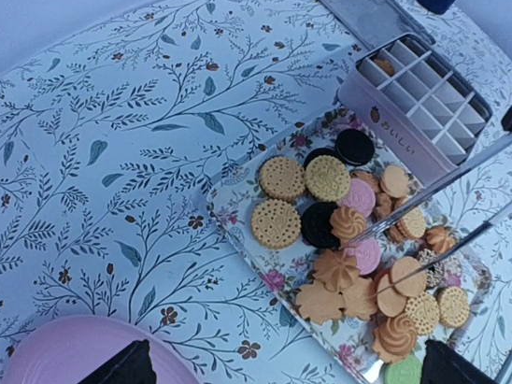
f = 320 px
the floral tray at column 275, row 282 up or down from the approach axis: down
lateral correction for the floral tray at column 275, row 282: left
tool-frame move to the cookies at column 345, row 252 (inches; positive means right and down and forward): [2, 3, 7]
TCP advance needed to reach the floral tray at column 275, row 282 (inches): 6
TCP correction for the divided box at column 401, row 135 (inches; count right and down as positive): [5, 0]
